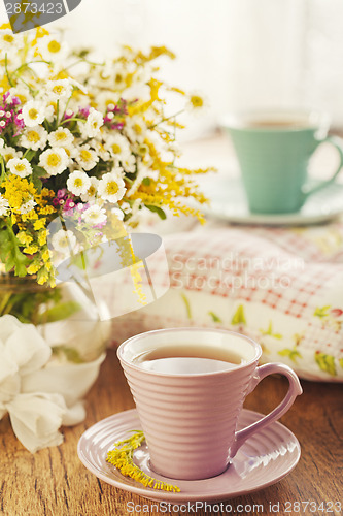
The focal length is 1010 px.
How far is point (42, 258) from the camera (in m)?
0.69
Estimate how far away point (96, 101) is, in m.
0.78
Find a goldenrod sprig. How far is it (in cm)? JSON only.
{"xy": [131, 468], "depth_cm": 65.1}
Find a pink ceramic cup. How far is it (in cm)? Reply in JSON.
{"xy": [198, 402], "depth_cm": 63.1}
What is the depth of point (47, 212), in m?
0.68
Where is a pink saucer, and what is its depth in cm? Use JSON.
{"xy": [221, 487], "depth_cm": 63.6}
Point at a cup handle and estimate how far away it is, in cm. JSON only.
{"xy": [277, 410], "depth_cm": 67.3}
